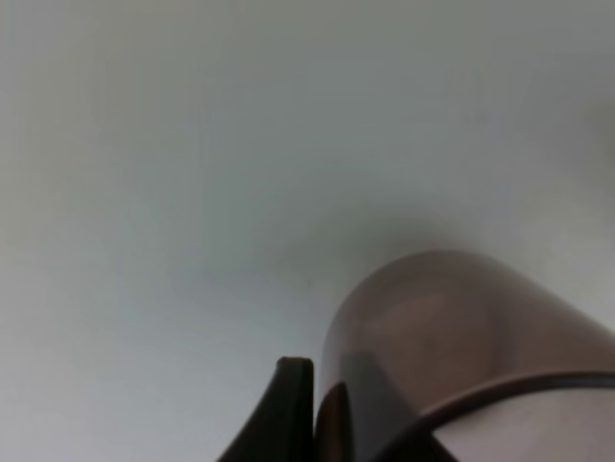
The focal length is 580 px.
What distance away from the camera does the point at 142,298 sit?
0.565ft

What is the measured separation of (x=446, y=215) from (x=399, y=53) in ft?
0.15

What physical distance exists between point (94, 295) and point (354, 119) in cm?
9.1

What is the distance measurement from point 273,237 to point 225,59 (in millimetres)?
51

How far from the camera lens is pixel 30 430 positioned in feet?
0.59

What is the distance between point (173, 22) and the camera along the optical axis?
0.528ft

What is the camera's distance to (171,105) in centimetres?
16.4

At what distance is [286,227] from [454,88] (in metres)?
0.06

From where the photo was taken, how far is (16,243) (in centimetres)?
17.1

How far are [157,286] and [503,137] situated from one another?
0.11 meters

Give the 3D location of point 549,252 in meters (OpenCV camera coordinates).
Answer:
(0.068, 0.007, 0.166)

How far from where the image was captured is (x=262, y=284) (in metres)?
0.17

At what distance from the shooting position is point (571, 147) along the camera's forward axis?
6.37 inches

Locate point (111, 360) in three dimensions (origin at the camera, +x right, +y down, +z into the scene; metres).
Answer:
(-0.058, 0.040, 0.175)

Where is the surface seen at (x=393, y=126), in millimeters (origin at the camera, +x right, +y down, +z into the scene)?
(24, -28, 163)

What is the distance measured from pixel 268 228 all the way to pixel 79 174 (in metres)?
0.06

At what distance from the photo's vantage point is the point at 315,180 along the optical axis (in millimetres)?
166

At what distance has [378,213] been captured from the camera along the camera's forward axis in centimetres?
16.6
